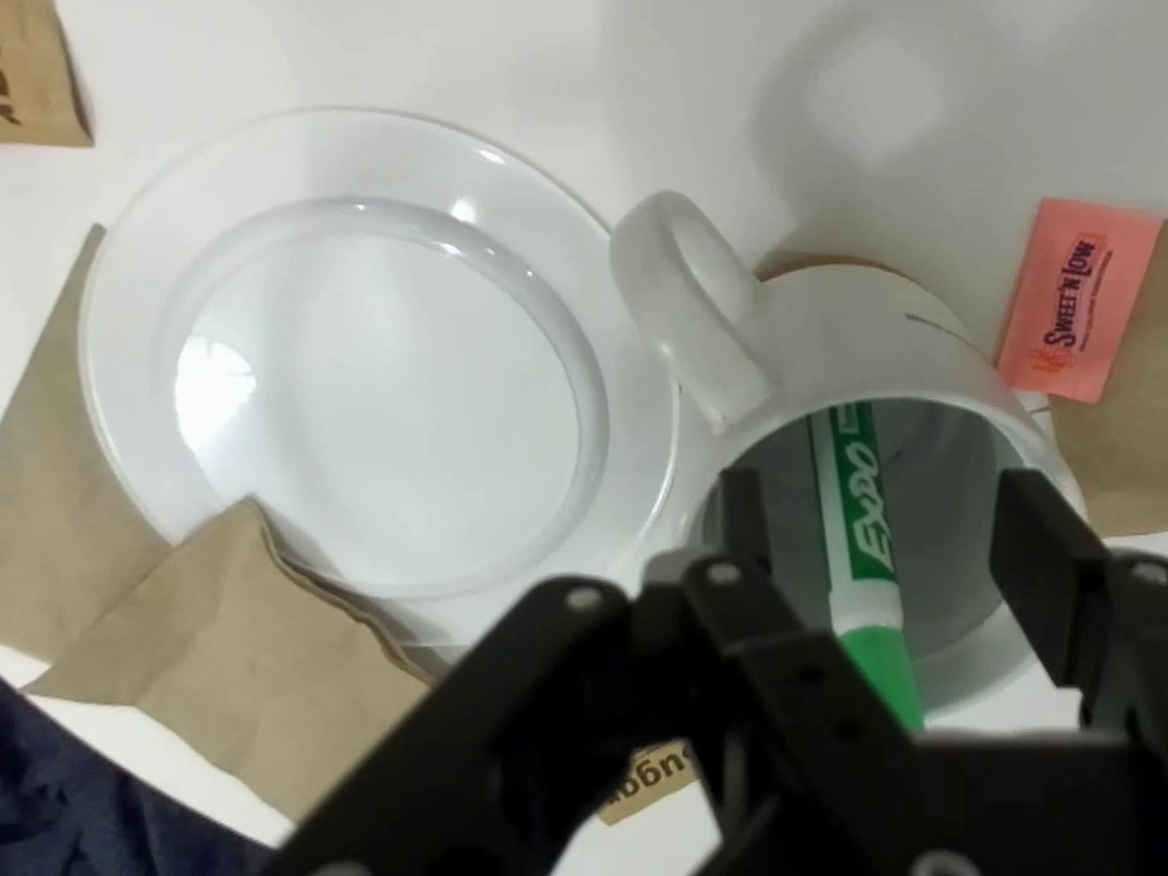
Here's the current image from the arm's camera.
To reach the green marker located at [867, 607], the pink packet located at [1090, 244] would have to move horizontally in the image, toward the left.
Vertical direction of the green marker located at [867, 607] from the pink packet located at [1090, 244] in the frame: down
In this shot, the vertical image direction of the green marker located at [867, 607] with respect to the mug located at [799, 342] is down.
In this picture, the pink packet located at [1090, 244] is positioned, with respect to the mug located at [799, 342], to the right.
